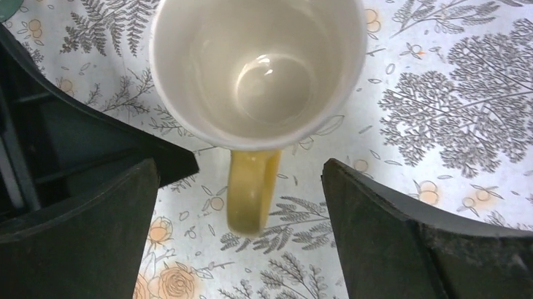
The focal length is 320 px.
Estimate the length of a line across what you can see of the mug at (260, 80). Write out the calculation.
Physical size ≈ 7.6 cm
Opposite edges: (155, 13), (325, 122)
Apparent size = √((325 − 155)² + (122 − 13)²) = 202 px
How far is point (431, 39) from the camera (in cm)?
19.8
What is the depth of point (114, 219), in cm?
9.9
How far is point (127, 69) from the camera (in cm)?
23.6
